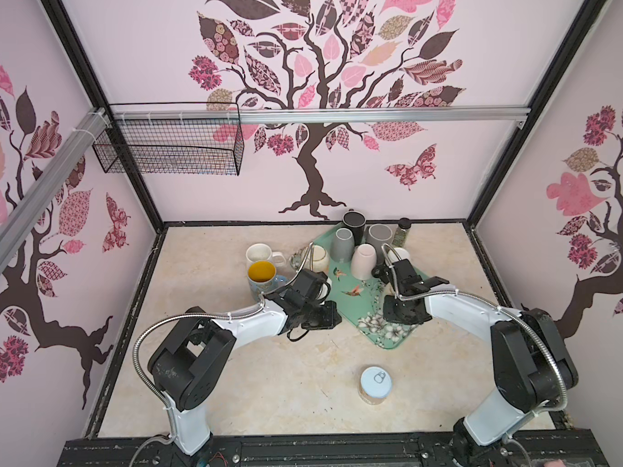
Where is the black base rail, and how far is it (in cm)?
(434, 455), 75.1 cm
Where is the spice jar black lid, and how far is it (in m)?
(399, 238), 1.126 m
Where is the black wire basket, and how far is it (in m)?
(153, 131), 0.950 m
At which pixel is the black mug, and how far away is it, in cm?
(354, 219), 111.1 cm
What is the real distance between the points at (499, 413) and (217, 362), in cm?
48.0
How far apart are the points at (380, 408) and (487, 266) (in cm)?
67.4
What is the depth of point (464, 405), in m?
0.833
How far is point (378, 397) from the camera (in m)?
0.796
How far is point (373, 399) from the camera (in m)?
0.807
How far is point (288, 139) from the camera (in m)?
1.027
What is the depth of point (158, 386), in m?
0.515
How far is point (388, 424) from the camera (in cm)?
80.3
